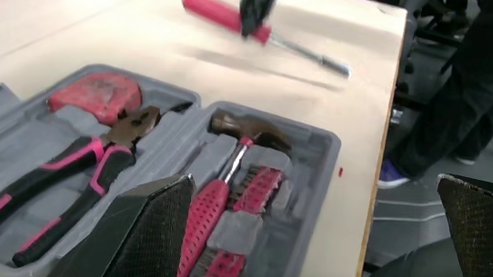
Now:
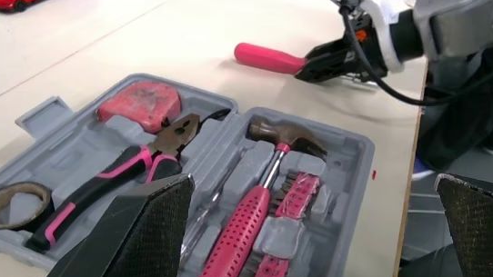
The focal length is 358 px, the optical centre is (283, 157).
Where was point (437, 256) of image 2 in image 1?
[407, 260]
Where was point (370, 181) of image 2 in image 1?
[336, 177]
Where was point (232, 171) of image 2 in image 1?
[190, 164]
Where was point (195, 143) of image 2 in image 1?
[152, 135]
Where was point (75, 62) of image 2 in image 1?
[29, 51]
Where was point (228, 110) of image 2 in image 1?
[190, 103]
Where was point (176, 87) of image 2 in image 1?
[136, 79]
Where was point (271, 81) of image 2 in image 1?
[237, 76]
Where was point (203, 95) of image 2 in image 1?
[165, 88]
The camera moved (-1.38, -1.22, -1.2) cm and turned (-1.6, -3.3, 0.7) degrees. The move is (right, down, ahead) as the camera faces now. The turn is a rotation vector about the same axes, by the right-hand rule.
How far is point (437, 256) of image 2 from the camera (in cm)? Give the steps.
Match in image 1: (407, 260)
Lens distortion: small
Without the rotation = (407, 260) rotated by (1.6, 3.3, -0.7) degrees = (431, 250)
Disparity in x = 431 − 437 = -6 px, too small to triangulate
Depth by eye ≈ 45.7 cm
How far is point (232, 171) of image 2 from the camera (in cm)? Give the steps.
Match in image 1: (190, 164)
Lens distortion: small
Without the rotation = (190, 164) rotated by (1.6, 3.3, -0.7) degrees = (212, 155)
Disparity in x = 212 − 232 = -20 px
Pixels from centre = 212 − 283 = -71 px
Depth = (focal length × move right − pixels from centre × move ahead) / disparity = (358 × (-1.38) − (-71) × (-1.2)) / (-20) = (-494.04 − 85.2) / (-20) = -579.24 / (-20) = 29.0 cm
